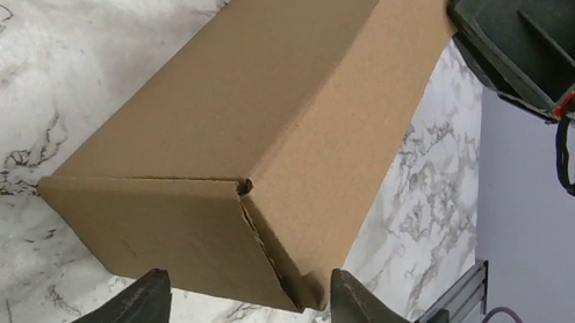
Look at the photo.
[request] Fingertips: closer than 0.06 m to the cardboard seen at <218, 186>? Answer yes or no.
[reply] Yes
